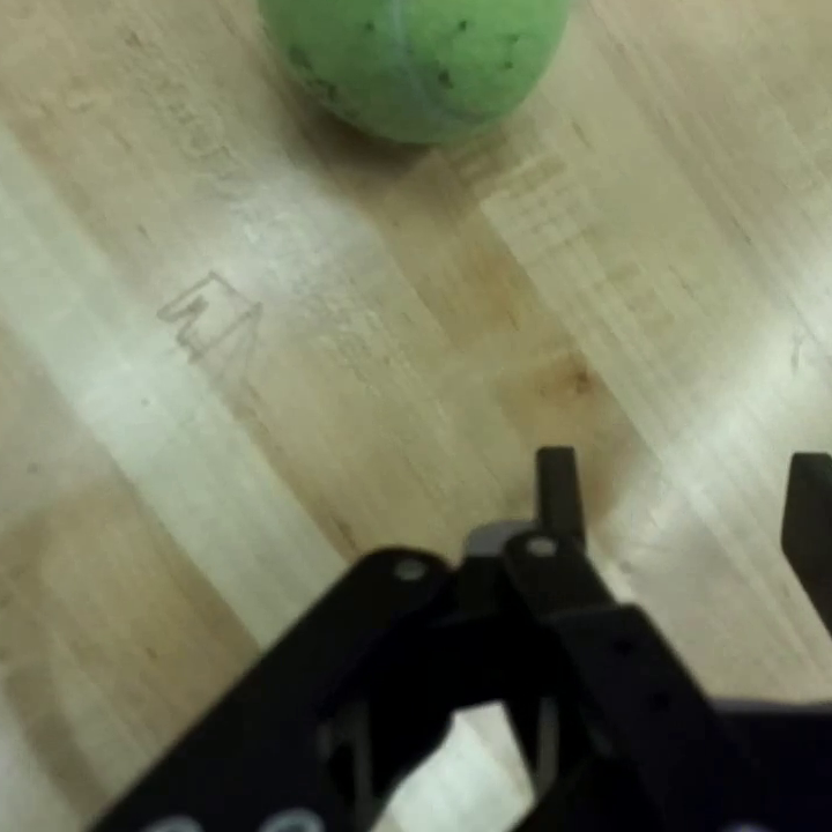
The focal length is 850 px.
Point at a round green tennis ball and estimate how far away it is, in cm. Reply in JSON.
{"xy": [423, 67], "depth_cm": 16.0}
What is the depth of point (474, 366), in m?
0.21
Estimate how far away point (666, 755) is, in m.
0.08
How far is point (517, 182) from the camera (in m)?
0.22
